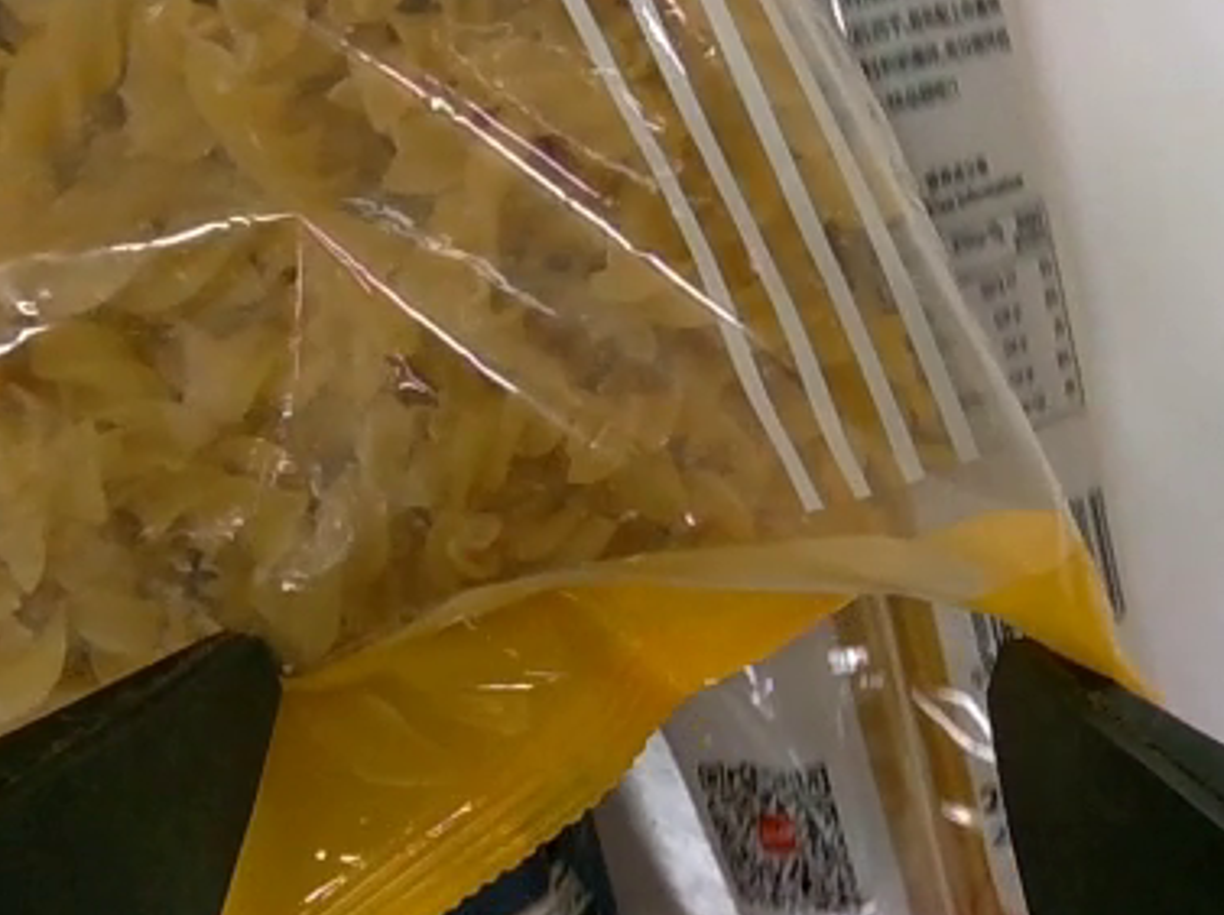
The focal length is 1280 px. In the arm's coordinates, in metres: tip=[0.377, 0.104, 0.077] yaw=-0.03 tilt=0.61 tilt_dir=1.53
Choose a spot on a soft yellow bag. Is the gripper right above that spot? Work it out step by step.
Soft yellow bag: at (303, 193)
Where the gripper would land: (624, 663)
Gap right in the image ≈ -0.039 m
Gap up in the image ≈ 0.053 m
Image right, in the arm's axes = (cos(yaw), sin(yaw)) = (cos(-0.03), sin(-0.03)) = (1.000, -0.030)
Image up, in the arm's axes = (-sin(yaw), cos(yaw)) = (0.030, 1.000)
Move = gap right × image right + gap up × image up = -0.039 × (1.000, -0.030) + 0.053 × (0.030, 1.000) = (-0.037, 0.054) m
Goal = tip + move = (0.377, 0.104) + (-0.037, 0.054) = (0.340, 0.158) m
Distance to move = √((-0.037)² + 0.054²) = 0.065 m
Lined up (within 0.02 m)? 0.065 ≥ 0.02, so no
